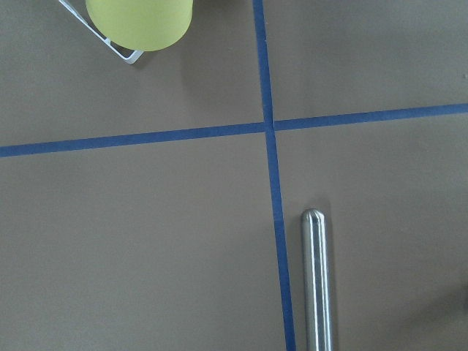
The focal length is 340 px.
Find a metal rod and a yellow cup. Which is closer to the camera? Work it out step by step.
Metal rod: pixel (314, 234), depth ≈ 32.6 cm
Yellow cup: pixel (137, 25), depth ≈ 22.3 cm
Compare the depths: 22.3 < 32.6
Closer: yellow cup
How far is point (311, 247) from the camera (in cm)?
32.8
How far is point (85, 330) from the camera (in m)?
0.326
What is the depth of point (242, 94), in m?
0.330
